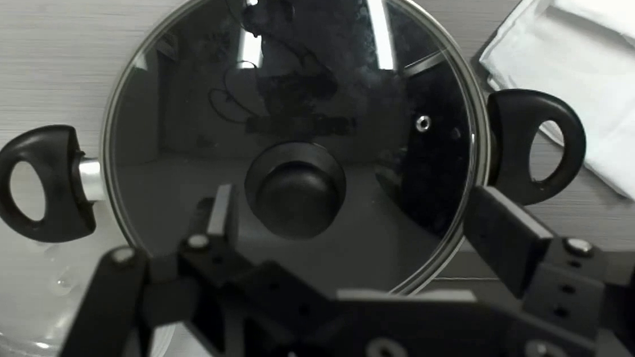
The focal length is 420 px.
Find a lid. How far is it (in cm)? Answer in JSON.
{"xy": [297, 96], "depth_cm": 24.4}
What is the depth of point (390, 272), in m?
0.265
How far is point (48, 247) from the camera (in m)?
0.409
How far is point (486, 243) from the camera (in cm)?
14.5
